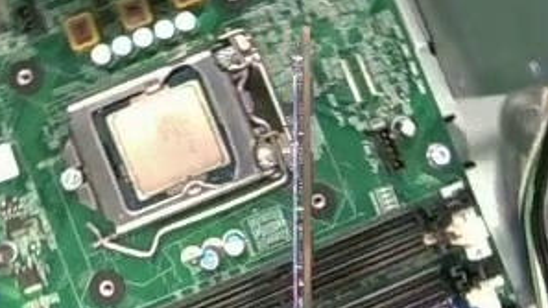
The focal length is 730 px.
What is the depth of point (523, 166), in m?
0.26
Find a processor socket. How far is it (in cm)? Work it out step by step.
Location: (183, 137)
Endpoints: (84, 185), (276, 99)
Span in pixels = sqrt((276 - 84)^2 + (185 - 99)^2) = 210 px
Real span ≈ 6.9 cm
Distance = focal length * real span / span in pixels = 730 * 6.9 / 210 = 24.0 cm
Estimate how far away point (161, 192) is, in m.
0.24
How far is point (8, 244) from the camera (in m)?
0.24
